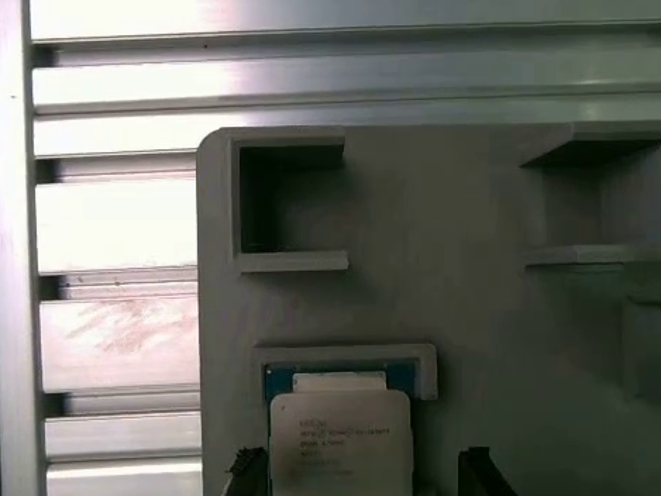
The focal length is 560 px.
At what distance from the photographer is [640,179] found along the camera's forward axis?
0.536ft

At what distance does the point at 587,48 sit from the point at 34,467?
23.9 centimetres

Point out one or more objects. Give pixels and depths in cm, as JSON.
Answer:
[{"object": "cpu", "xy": [341, 454], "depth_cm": 16.8}, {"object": "grey plastic tray", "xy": [472, 285], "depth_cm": 18.6}]

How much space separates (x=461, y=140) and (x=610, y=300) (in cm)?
7.4

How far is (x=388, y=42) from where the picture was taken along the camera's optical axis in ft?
0.639

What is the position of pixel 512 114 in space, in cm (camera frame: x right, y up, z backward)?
(6.3, 4.6, -19.5)

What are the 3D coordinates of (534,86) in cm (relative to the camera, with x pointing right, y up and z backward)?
(7.1, 5.6, -19.5)

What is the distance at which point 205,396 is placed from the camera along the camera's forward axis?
0.182 meters

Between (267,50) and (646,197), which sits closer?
(646,197)

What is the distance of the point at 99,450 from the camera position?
188mm

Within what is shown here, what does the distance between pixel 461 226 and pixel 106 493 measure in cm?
15.0

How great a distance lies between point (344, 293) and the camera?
185 mm

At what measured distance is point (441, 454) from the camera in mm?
184

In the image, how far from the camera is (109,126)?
0.191 metres

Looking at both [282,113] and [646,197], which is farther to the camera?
[282,113]

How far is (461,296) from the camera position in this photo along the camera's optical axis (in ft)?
0.608

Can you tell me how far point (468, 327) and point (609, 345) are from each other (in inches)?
1.90
